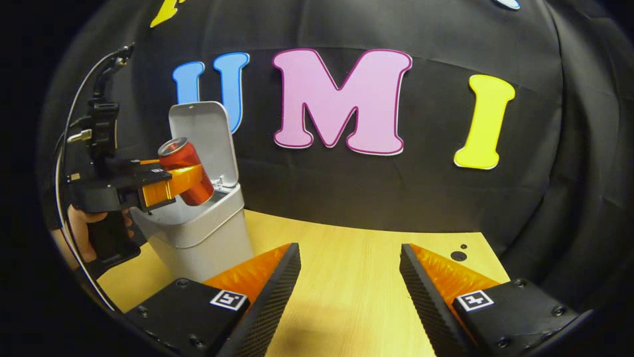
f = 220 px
**distance from camera to point <312, 96>? (in centimeters)**
48.5 cm

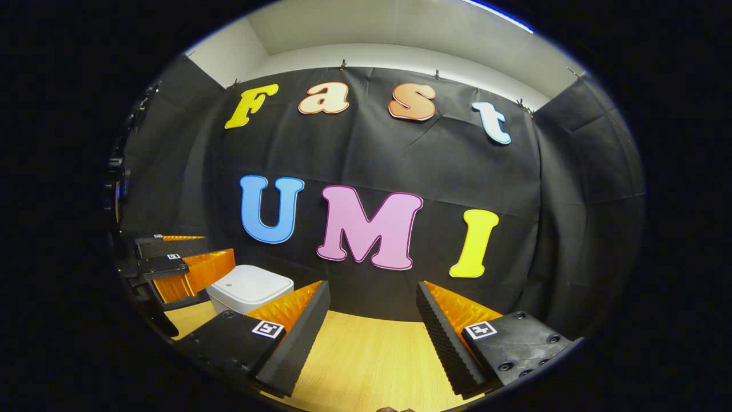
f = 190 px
**distance from camera to point <520, 244>? (in centimeters)**
56.4 cm

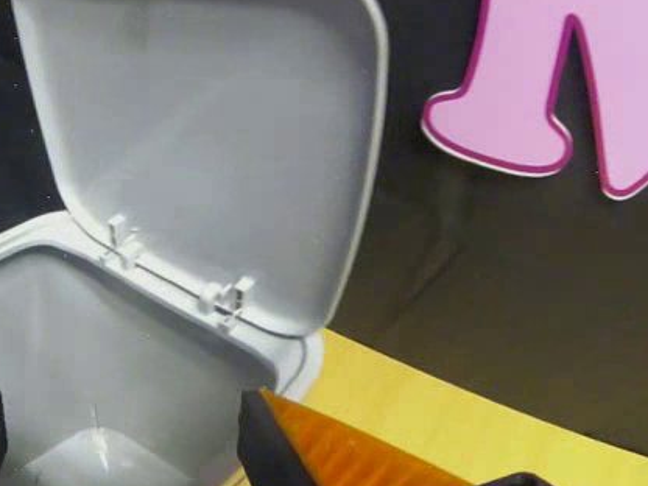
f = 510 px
**distance from camera to point <27, 287>? (in centimeters)**
28.5 cm

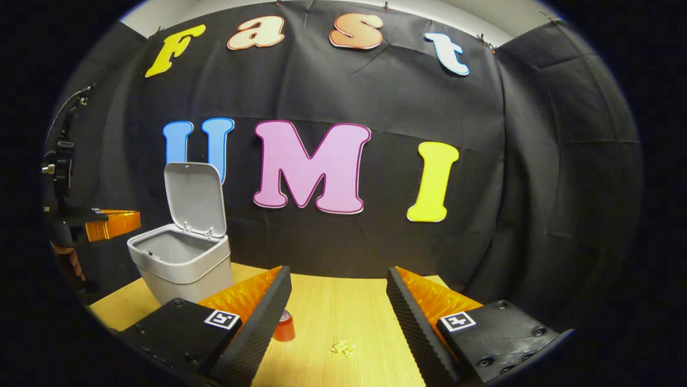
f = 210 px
**distance from camera to point <309, 192>? (in centimeters)**
60.2 cm

